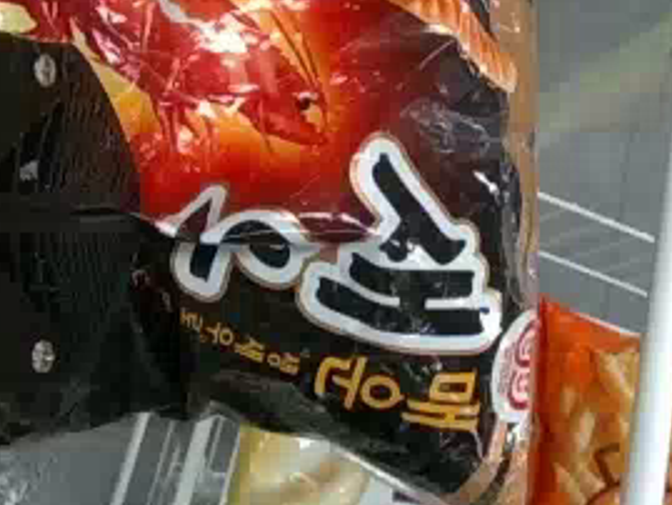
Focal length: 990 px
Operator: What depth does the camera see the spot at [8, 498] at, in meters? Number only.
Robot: 1.095
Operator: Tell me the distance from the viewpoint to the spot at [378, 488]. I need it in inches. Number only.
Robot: 17.9
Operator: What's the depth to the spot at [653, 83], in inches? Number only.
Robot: 13.0
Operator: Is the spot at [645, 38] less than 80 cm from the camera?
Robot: yep
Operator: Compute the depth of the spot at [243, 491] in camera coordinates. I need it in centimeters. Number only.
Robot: 44.9
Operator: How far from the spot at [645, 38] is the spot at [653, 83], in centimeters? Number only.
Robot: 1.6
